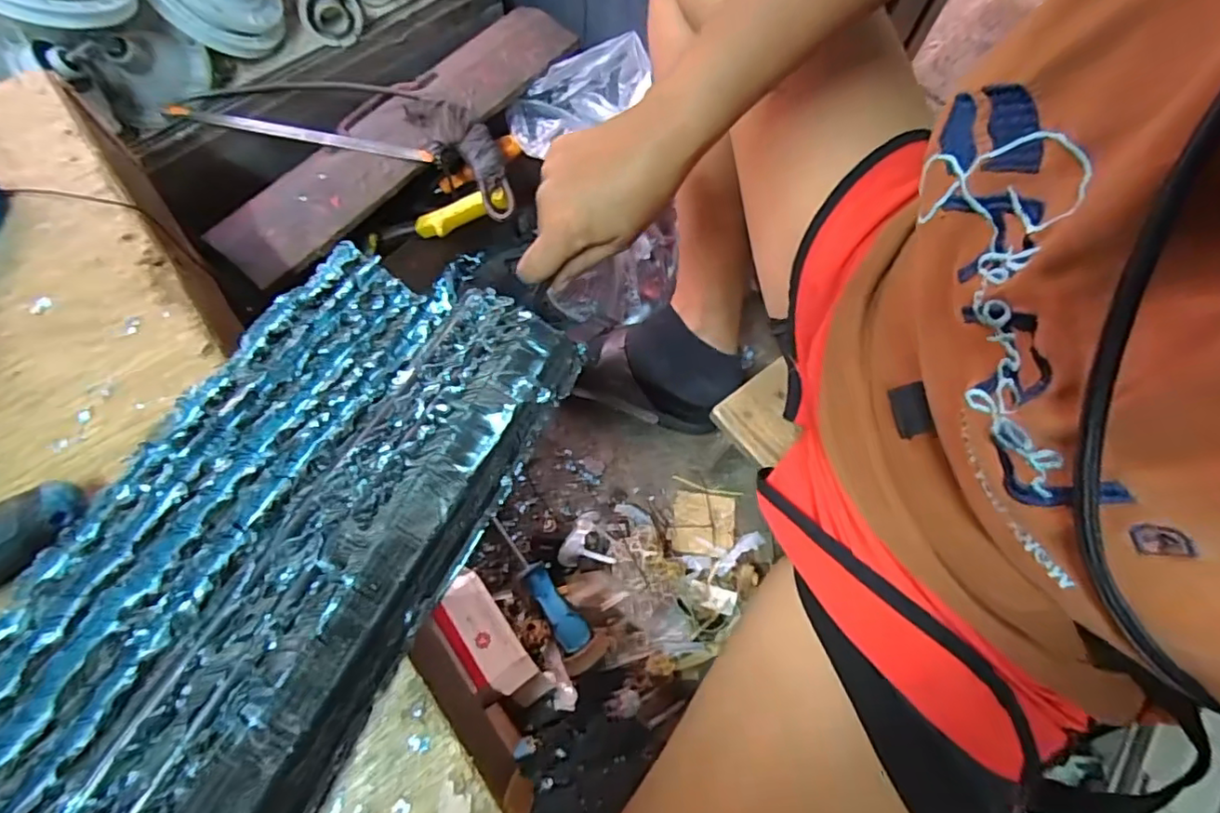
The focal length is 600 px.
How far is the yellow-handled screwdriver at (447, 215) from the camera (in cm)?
62.8
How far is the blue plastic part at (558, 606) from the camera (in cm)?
59.8
